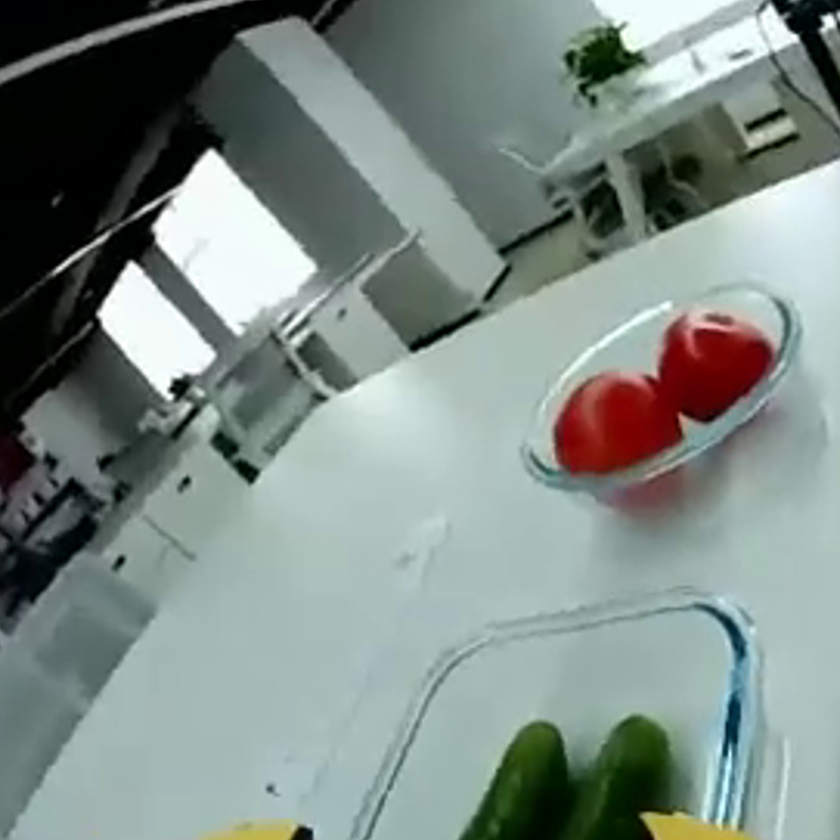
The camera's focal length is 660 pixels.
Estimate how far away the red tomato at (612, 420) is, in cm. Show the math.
True size ≈ 6.4 cm
Edge pixels: (556, 449), (664, 395)
Size in the image = √((664 − 556)² + (449 − 395)²) = 121 px
Distance from the camera = focal length × true size / size in the image = 660 × 6.4 / 121 = 34.9 cm
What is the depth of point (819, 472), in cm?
28.9
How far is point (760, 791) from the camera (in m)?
0.20
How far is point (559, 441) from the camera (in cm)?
33.6
